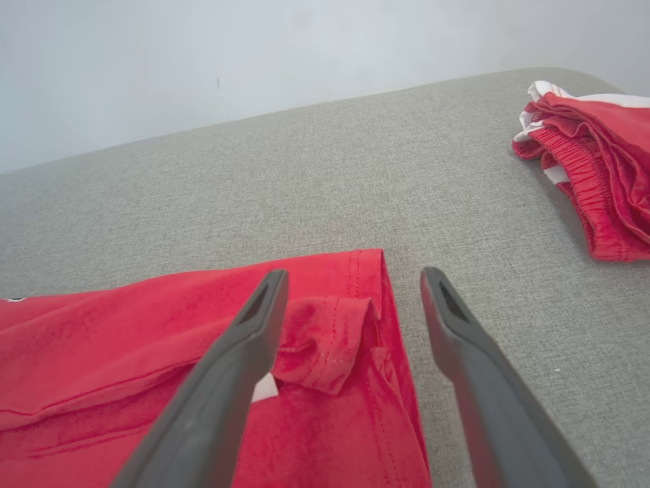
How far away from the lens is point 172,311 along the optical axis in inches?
7.62

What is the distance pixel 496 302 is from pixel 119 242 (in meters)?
0.26

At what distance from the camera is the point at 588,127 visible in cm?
17.6

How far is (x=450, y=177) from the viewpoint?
24.3 cm

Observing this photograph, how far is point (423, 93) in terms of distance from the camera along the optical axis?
0.37 metres

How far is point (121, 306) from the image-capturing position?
0.657 feet

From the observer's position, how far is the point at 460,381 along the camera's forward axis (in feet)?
0.23

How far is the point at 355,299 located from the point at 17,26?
0.63m

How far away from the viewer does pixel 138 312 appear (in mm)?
197

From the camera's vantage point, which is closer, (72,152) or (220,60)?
(220,60)

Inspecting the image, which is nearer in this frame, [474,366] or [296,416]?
[474,366]

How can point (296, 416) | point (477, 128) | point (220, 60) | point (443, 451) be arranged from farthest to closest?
point (220, 60) → point (477, 128) → point (296, 416) → point (443, 451)

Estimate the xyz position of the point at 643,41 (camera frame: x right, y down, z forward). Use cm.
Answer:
(52.9, -34.3, 49.4)

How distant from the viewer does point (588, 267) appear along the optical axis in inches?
6.68

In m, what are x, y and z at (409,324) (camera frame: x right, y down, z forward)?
(0.045, 0.043, 0.172)

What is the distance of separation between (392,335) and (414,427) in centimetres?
4.4

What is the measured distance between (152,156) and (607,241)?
0.40m

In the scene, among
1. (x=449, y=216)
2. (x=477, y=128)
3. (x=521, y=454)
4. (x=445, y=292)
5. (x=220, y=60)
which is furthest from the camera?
(x=220, y=60)

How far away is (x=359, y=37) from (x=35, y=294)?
497mm

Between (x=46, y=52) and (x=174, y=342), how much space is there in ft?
1.85

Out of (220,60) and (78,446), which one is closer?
(78,446)

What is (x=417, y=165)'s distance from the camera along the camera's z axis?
10.24 inches

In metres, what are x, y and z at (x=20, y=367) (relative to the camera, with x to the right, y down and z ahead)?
(-0.167, 0.068, 0.190)
